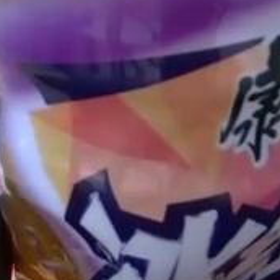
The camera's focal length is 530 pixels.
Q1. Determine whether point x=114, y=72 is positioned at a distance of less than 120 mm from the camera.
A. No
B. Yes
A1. B

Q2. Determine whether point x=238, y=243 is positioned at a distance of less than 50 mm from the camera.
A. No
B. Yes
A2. A

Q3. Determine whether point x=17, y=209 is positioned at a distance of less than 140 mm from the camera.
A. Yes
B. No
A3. A

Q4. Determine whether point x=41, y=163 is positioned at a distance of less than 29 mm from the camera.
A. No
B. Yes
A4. A

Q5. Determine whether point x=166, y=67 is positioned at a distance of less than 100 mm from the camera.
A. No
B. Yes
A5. B

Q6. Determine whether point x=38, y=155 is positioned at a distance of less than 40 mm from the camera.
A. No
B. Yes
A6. A

